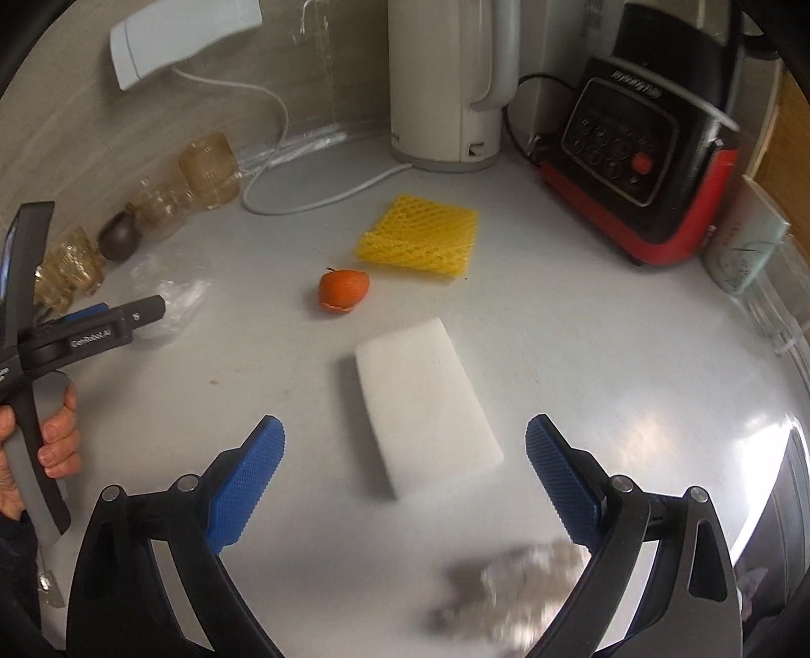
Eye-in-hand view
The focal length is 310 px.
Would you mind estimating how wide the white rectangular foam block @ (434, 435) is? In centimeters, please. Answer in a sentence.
For the white rectangular foam block @ (434, 435), the width is 6.0 centimeters.
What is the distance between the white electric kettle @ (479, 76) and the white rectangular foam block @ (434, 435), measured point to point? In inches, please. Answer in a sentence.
The distance from the white electric kettle @ (479, 76) to the white rectangular foam block @ (434, 435) is 12.8 inches.
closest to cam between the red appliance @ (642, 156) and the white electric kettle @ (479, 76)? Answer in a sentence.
Of the red appliance @ (642, 156) and the white electric kettle @ (479, 76), the shallower in depth is the red appliance.
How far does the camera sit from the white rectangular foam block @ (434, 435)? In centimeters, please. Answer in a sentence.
Relative to the camera, the white rectangular foam block @ (434, 435) sits at a depth of 16.0 centimeters.
